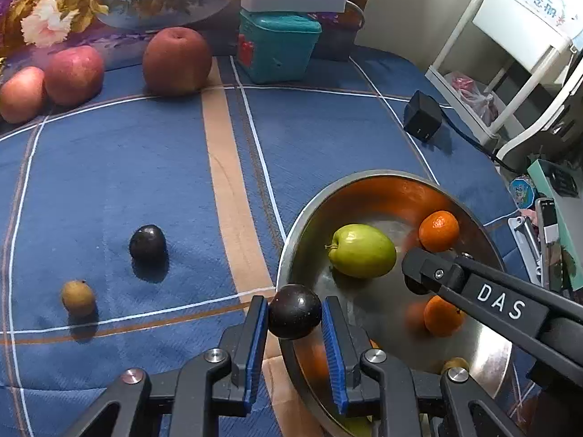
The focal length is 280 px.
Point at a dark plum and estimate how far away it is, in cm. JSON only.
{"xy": [295, 311], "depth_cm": 11.5}
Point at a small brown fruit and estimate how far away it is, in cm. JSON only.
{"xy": [77, 296], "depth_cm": 13.2}
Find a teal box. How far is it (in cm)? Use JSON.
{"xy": [275, 45], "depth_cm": 25.1}
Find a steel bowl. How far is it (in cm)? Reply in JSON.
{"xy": [300, 229], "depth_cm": 18.0}
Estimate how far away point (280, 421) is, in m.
0.15
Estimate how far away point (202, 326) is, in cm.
16.6
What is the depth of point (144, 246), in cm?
16.2
